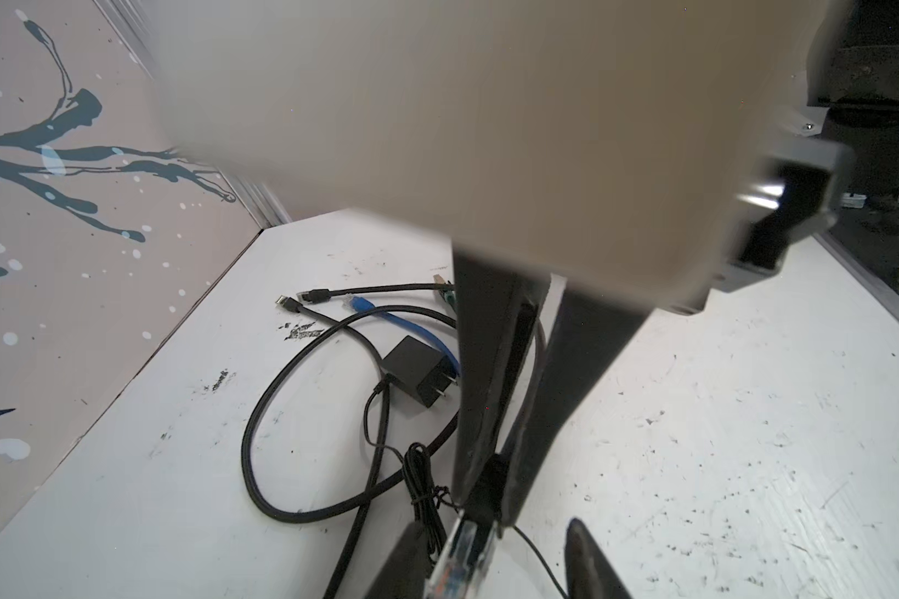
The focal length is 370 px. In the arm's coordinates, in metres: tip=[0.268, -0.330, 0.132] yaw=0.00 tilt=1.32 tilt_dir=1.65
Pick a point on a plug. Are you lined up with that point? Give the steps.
Plug: pixel (459, 563)
Where the gripper would land if lowered straight down: (496, 545)
Offset right in the picture ~ -0.009 m
Offset up in the picture ~ -0.004 m
Picture right, in the arm's axes = (cos(yaw), sin(yaw)) = (cos(0.00), sin(0.00)) = (1.000, 0.000)
Picture up, in the arm's axes = (-sin(yaw), cos(yaw)) = (0.000, 1.000)
Move = offset right * picture right + offset up * picture up = -0.009 * (1.000, 0.000) + (-0.004) * (0.000, 1.000) = (-0.009, -0.004) m
New position = tip + move = (0.268, -0.330) + (-0.009, -0.004) = (0.259, -0.334) m
Length of the move = sqrt((-0.009)**2 + (-0.004)**2) = 0.010 m
Lined up (within 0.02 m)? 0.010 < 0.02, so yes
